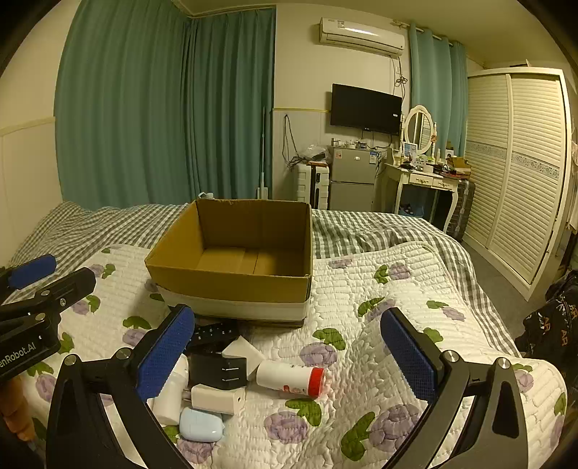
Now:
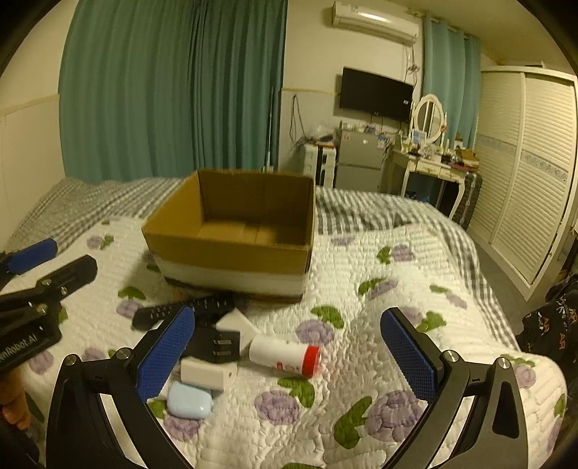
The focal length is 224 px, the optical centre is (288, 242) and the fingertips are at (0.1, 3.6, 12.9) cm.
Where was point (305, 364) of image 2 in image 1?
[310, 385]
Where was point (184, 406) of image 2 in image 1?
[196, 430]
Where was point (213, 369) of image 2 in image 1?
[223, 394]
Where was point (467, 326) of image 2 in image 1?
[465, 338]
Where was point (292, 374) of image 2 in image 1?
[299, 395]
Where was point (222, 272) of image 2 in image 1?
[225, 302]
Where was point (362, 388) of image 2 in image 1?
[365, 405]
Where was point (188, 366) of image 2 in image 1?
[198, 393]
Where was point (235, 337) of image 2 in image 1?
[242, 363]
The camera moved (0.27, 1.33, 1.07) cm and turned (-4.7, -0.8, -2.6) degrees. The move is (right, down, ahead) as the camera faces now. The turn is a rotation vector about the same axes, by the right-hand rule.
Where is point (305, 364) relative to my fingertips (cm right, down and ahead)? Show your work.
In image 1: (310, 385)
Lens distortion: too large to triangulate
Depth: about 20.7 cm
Right of the camera: about 1.7 cm
Down from the camera: about 12.7 cm
Offset = (right, down, depth) - fingertips = (1.7, 12.7, 20.7) - (0.1, 3.6, 12.9) = (1.6, 9.1, 7.8) cm
Between the fingers? no
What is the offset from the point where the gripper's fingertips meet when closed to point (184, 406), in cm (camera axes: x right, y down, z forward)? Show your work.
In image 1: (196, 430)
Lens distortion: too large to triangulate
Depth: about 16.4 cm
Right of the camera: about -10.8 cm
Down from the camera: about 16.8 cm
Offset = (right, down, depth) - fingertips = (-10.8, 16.8, 16.4) - (0.1, 3.6, 12.9) = (-10.9, 13.2, 3.5) cm
Between the fingers? no
